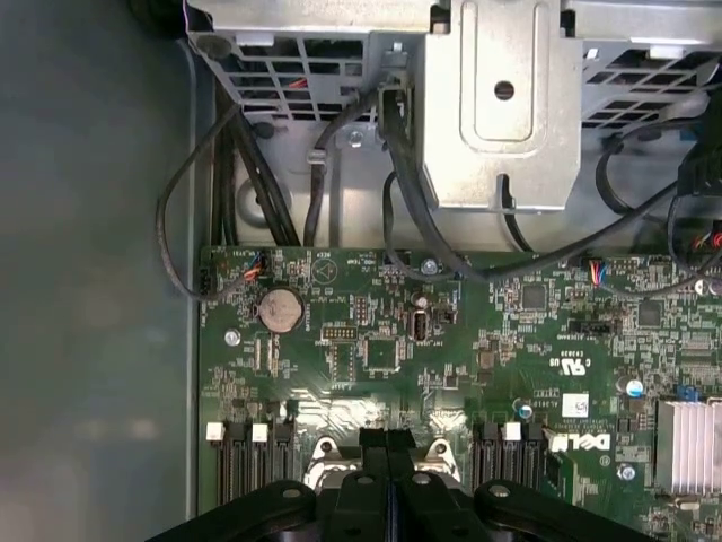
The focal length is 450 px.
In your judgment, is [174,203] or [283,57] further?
[174,203]

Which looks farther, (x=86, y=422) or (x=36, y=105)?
(x=86, y=422)

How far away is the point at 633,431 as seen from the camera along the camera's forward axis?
220 mm

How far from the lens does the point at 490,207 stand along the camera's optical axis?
0.136 metres

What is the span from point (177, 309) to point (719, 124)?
0.227m

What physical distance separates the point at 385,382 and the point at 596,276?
0.360ft

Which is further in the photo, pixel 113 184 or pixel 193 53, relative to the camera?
pixel 193 53

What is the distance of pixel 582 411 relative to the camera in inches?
8.70

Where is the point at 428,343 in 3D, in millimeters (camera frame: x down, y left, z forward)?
(33, -33, 220)

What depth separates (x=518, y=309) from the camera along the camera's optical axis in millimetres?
220

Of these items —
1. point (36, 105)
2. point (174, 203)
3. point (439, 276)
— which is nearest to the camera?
point (36, 105)

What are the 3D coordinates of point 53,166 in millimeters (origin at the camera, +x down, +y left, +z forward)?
(-28, 78, 113)

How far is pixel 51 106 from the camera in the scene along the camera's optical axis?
4.40 inches

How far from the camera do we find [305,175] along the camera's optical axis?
0.233 m

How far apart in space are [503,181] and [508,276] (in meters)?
0.081

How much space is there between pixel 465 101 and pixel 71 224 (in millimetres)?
118

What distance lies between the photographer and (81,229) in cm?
12.5

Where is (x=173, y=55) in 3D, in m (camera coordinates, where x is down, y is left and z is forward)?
(-0.093, 0.079, 0.186)

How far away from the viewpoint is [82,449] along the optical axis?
128mm

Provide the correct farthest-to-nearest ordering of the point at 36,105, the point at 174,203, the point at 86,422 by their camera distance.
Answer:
the point at 174,203
the point at 86,422
the point at 36,105

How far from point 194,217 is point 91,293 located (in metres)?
0.088

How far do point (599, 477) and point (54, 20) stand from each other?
0.920 ft

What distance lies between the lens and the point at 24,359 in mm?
103
